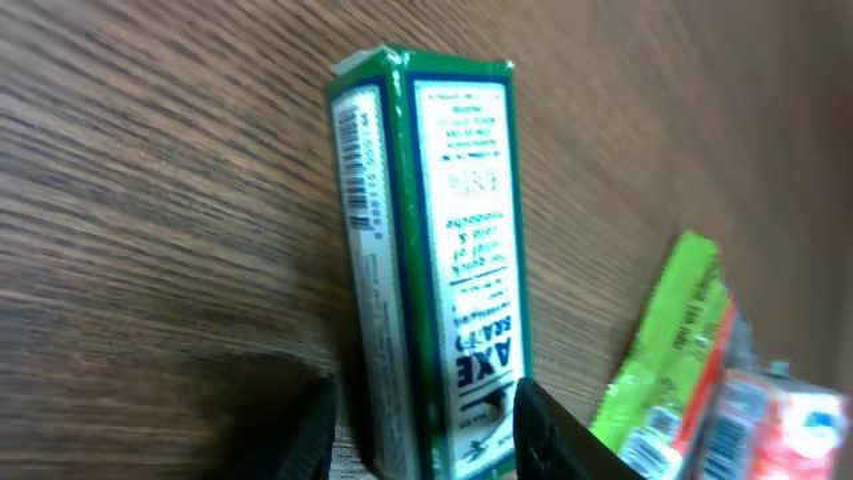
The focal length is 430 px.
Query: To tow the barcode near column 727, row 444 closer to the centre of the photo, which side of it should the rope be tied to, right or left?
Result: left
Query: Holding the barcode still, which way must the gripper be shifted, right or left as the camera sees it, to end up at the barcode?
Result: right
